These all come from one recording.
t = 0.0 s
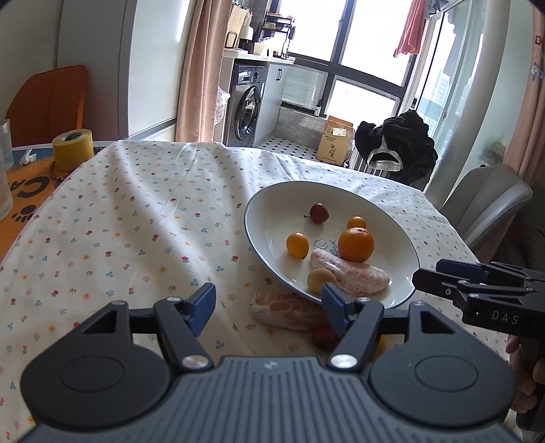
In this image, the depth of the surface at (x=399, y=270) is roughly 25.9cm.
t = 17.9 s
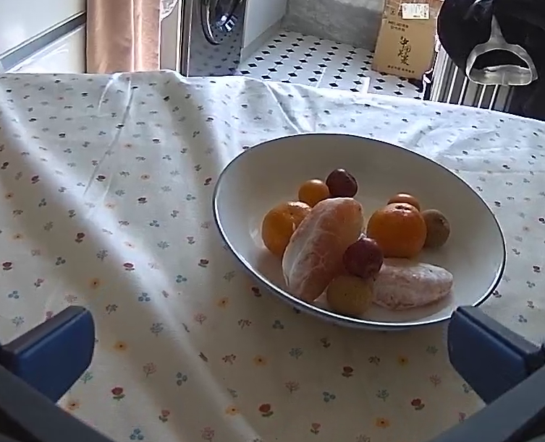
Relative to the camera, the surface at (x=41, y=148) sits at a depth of 43.3cm.
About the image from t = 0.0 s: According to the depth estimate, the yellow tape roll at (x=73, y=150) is 31.0cm from the camera.
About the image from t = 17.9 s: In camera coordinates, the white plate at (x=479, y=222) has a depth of 38.2cm.
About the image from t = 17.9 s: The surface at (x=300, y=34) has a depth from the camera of 286.3cm.
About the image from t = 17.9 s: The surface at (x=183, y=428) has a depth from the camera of 26.2cm.
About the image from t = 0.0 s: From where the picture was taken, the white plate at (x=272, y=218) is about 29.3cm away.
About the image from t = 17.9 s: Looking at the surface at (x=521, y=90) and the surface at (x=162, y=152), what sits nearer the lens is the surface at (x=162, y=152).
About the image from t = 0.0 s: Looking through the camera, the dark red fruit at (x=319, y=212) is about 31.3cm away.
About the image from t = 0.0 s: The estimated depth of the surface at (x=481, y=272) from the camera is 17.5cm.
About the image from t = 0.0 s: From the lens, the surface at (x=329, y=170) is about 48.4cm away.
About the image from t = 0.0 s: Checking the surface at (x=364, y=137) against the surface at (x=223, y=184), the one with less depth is the surface at (x=223, y=184).
